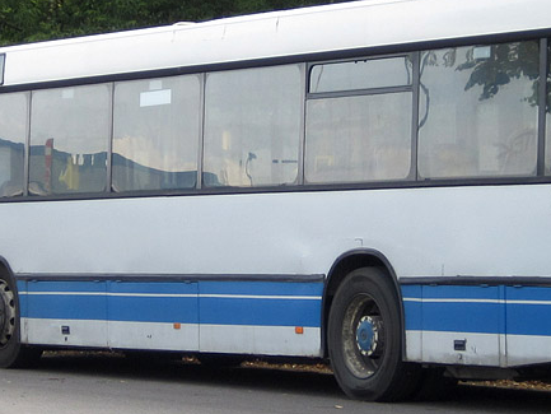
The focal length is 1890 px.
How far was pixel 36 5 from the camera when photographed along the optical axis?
22652 mm

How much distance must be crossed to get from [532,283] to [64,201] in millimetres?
5914

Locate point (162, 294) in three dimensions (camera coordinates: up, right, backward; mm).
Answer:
(-741, -954, -16190)

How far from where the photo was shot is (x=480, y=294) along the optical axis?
13075 mm

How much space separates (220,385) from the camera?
16.4 meters

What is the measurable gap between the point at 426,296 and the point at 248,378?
4.07 m

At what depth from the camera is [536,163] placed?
41.5 ft

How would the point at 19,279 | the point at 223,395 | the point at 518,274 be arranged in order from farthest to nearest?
the point at 19,279, the point at 223,395, the point at 518,274

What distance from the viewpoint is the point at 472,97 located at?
13168 mm

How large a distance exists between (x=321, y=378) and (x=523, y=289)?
4.67 meters

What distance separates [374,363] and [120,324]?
10.8ft

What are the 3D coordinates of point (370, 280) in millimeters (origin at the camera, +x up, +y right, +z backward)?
(-549, 709, -14062)

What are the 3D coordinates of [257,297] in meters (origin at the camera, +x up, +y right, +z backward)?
(-0.72, -0.14, -15.15)

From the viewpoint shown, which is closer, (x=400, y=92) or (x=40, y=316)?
(x=400, y=92)

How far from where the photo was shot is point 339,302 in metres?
14.4

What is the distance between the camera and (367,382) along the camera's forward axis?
14.2 m

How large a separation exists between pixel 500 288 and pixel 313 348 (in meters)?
2.15

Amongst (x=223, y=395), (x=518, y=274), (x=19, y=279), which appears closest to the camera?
(x=518, y=274)

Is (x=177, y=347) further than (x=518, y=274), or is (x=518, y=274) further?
(x=177, y=347)

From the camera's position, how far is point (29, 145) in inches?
699

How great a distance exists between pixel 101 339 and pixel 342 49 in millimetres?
4074

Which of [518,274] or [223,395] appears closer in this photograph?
[518,274]

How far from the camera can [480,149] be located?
1311 centimetres
